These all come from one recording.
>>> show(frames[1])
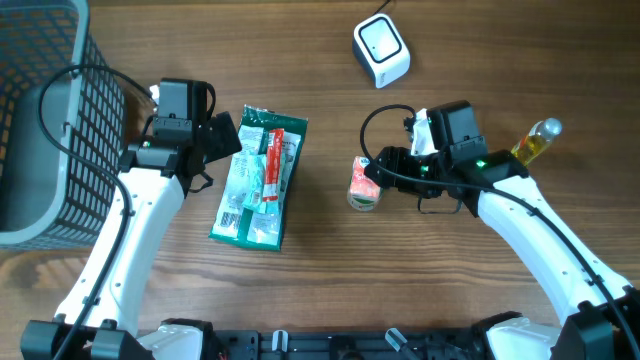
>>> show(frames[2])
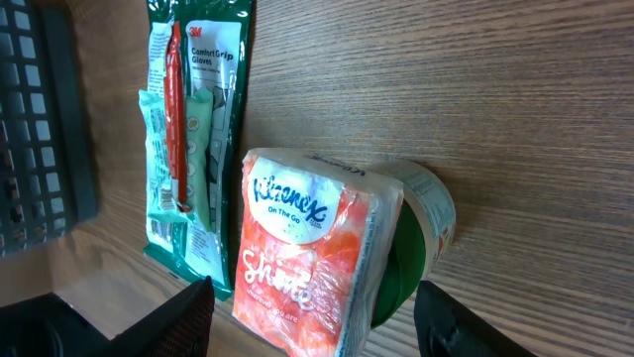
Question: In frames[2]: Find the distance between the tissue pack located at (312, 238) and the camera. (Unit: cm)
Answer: 10.3 cm

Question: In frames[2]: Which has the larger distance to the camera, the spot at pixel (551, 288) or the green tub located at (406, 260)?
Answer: the spot at pixel (551, 288)

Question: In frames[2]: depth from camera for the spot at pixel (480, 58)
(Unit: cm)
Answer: 16.2 cm

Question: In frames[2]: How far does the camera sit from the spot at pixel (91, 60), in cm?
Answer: 43.3 cm

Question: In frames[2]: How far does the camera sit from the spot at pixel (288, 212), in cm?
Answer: 10.6 cm

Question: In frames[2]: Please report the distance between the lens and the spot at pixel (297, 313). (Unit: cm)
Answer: 11.1 cm

